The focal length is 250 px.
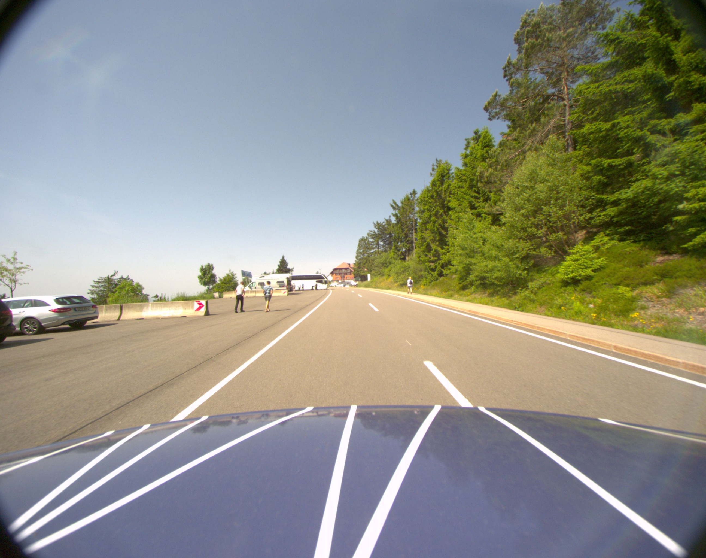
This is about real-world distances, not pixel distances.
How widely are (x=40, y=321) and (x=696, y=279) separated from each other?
2108 centimetres

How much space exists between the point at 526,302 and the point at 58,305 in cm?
1956

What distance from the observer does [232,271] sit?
47067 millimetres

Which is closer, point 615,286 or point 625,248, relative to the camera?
point 615,286

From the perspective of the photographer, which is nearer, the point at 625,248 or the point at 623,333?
the point at 623,333

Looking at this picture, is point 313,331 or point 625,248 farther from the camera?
point 625,248

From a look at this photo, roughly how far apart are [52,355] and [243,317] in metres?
6.76

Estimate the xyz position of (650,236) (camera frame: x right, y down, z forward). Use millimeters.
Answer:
(11606, -1786, 9724)

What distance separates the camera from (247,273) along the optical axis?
157 ft

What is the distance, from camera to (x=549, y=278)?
11469 millimetres

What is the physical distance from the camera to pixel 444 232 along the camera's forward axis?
2815cm

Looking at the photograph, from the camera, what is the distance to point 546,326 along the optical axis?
7748 mm

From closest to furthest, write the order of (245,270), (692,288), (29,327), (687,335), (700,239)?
(687,335), (692,288), (700,239), (29,327), (245,270)

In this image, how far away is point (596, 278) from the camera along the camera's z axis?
9.27 m

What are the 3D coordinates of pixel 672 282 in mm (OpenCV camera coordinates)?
(9235, 19, 7207)

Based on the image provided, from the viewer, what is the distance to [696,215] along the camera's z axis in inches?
284

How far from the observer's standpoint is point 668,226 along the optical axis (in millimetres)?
9597

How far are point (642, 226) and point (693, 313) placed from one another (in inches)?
209

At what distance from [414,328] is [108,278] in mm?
107273

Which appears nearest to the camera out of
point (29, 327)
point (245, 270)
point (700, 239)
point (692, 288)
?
point (692, 288)

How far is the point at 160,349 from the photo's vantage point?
22.2 feet

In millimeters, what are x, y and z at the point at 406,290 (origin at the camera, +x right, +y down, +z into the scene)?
(6788, 1081, 32472)

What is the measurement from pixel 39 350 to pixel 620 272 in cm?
1894
